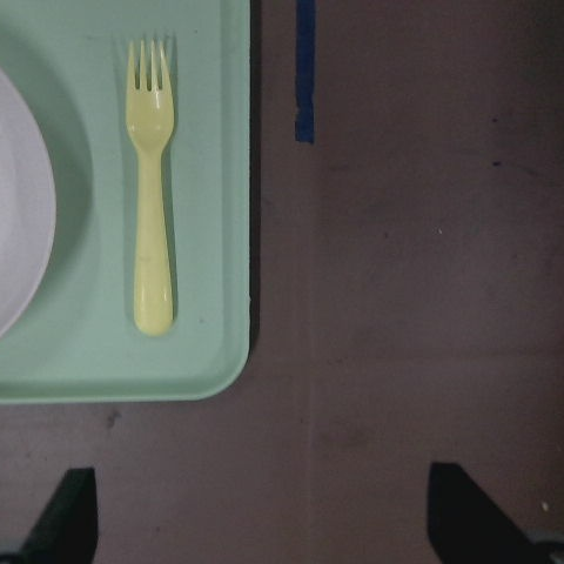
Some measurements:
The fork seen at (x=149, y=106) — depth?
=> About 0.289 meters
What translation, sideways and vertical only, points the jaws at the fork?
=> 0.050 meters left, then 0.138 meters up
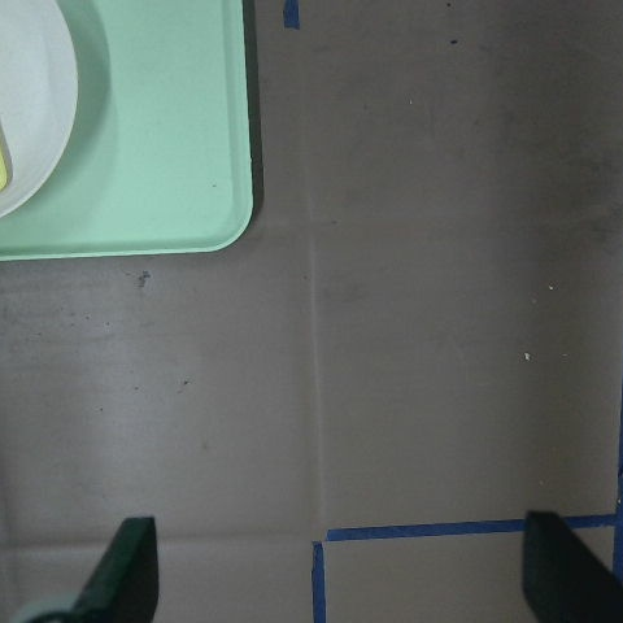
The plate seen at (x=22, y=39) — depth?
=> About 0.400 meters
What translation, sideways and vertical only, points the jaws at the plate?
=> 0.194 meters left, then 0.214 meters up
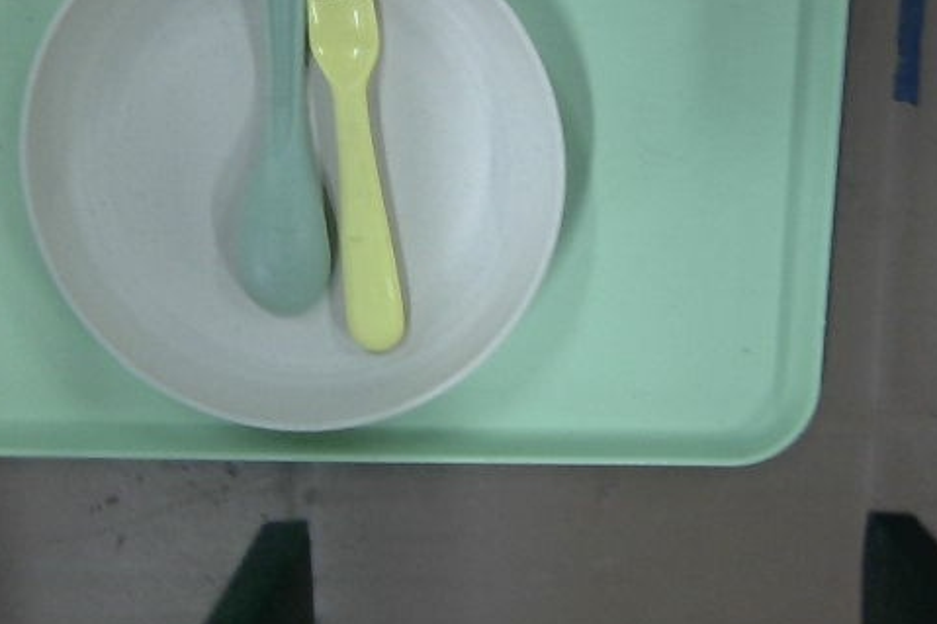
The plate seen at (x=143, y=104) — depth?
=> About 0.347 meters
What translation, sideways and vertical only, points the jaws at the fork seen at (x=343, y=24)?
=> 0.078 meters left, then 0.109 meters up
